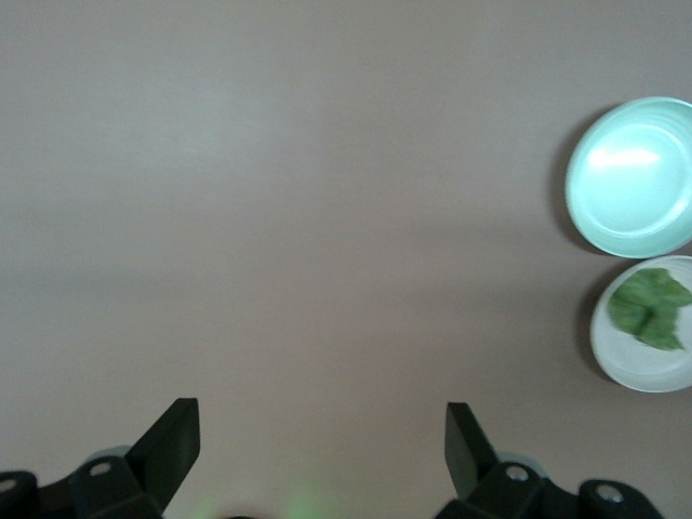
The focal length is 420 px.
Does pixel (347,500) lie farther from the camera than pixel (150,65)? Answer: Yep
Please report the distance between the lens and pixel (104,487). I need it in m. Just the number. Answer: 0.099
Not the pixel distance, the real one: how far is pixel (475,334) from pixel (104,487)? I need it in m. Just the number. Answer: 0.554
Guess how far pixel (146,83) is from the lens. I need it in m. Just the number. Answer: 0.530
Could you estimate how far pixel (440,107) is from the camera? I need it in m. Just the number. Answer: 0.531
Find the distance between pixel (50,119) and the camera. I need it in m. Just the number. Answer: 0.541
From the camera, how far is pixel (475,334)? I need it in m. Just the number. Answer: 0.597
